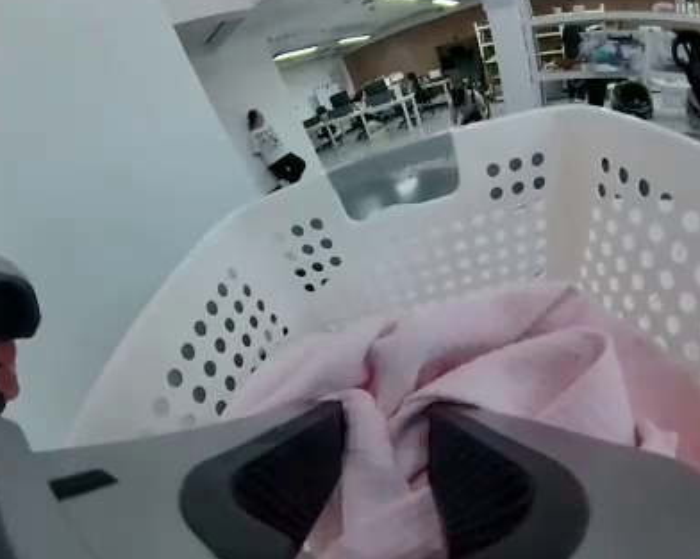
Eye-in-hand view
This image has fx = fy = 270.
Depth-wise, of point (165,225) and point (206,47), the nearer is point (165,225).
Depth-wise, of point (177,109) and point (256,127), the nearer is point (177,109).
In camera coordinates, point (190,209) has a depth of 101.6 centimetres.
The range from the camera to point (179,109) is 92.2 centimetres.
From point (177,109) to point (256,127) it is 314.8 centimetres.
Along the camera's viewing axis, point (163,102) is 86.3 centimetres out.
